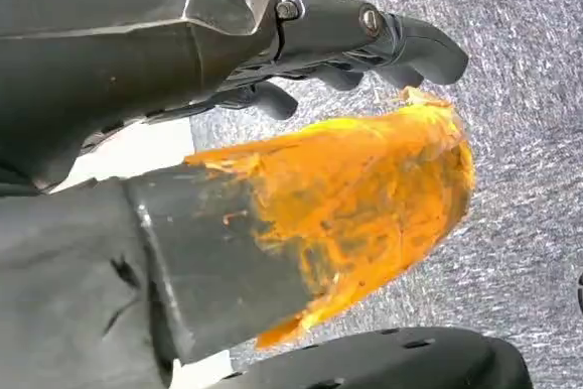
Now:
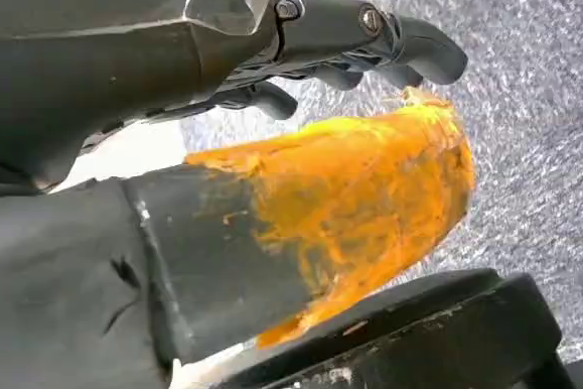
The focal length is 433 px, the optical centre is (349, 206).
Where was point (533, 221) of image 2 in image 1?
[519, 211]
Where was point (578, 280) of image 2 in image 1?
[549, 276]
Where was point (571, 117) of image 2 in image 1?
[579, 117]
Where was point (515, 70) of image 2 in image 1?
[533, 56]
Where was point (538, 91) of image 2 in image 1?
[552, 83]
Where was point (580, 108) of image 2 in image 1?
out of view
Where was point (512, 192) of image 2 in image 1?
[504, 180]
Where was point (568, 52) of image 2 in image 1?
out of view
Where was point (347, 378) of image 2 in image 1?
out of view
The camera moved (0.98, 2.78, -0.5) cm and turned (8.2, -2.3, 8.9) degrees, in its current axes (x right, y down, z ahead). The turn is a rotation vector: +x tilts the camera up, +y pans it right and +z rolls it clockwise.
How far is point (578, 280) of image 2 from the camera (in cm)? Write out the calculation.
In image 1: (549, 276)
Lens distortion: small
Without the rotation = (549, 276) rotated by (-8.2, 2.3, -8.9) degrees = (591, 308)
Shift in y = 308 - 280 = 28 px
Pixels from centre = 308 - 206 = 102 px
Depth = (focal length * move down - pixels from centre * move ahead) / shift = (433 * 2.78 - 102 * (-0.5)) / 28 = (1203.74 - (-51)) / 28 = 1254.74 / 28 = 44.8 cm
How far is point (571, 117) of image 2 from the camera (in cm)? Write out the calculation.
In image 1: (579, 117)
Lens distortion: small
Without the rotation = (579, 117) rotated by (-8.2, 2.3, -8.9) degrees = (584, 143)
Shift in y = 143 - 117 = 26 px
Pixels from centre = 143 - 206 = -63 px
Depth = (focal length * move down - pixels from centre * move ahead) / shift = (433 * 2.78 - (-63) * (-0.5)) / 26 = (1203.74 - 31.5) / 26 = 1172.24 / 26 = 45.1 cm
